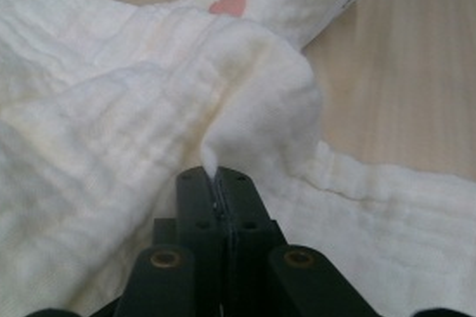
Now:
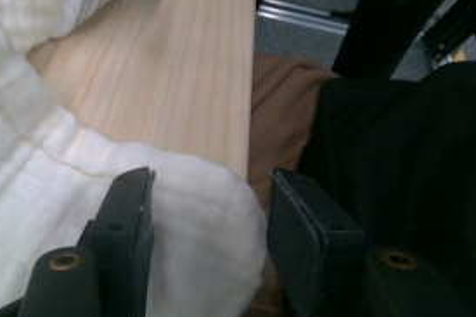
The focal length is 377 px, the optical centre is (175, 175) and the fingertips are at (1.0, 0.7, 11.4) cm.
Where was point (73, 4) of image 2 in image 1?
[322, 25]
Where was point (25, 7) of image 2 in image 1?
[297, 37]
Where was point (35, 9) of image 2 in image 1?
[302, 36]
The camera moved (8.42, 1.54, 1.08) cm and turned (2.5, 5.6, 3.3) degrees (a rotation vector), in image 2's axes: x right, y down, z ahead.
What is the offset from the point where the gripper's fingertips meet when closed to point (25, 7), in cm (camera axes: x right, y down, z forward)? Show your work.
Same point in image 1: (297, 37)
Lens distortion: small
With the camera's turn undone = (297, 37) rotated by (-2.5, -5.6, -3.3) degrees = (249, 53)
Shift in x = 249 - 25 = 224 px
Pixels from centre = 249 - 175 = 74 px
Depth = (focal length · move right - pixels from centre · move ahead) / shift = (377 · 8.42 - 74 · 1.08) / 224 = (3174.34 - 79.92) / 224 = 3094.42 / 224 = 13.8 cm
Right of the camera = (x - centre x) · depth / focal length = (25 - 175) · 13.8 / 377 = -5.5 cm
Down from the camera = (y - centre y) · depth / focal length = (7 - 175) · 13.8 / 377 = -6.1 cm
From the fingertips = (right, down, depth) - fingertips = (-5.5, -6.1, 13.8) - (1.0, 0.7, 11.4) = (-6.5, -6.8, 2.4) cm
Would closing now pinch that exact spot? no
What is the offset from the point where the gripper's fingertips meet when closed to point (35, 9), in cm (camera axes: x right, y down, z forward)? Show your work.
Same point in image 1: (302, 36)
Lens distortion: small
With the camera's turn undone = (302, 36) rotated by (-2.5, -5.6, -3.3) degrees = (253, 52)
Shift in x = 253 - 35 = 218 px
Pixels from centre = 253 - 175 = 78 px
Depth = (focal length · move right - pixels from centre · move ahead) / shift = (377 · 8.42 - 78 · 1.08) / 218 = (3174.34 - 84.24) / 218 = 3090.1 / 218 = 14.2 cm
Right of the camera = (x - centre x) · depth / focal length = (35 - 175) · 14.2 / 377 = -5.3 cm
Down from the camera = (y - centre y) · depth / focal length = (9 - 175) · 14.2 / 377 = -6.3 cm
From the fingertips = (right, down, depth) - fingertips = (-5.3, -6.3, 14.2) - (1.0, 0.7, 11.4) = (-6.3, -7.0, 2.8) cm
Would closing now pinch that exact spot? no
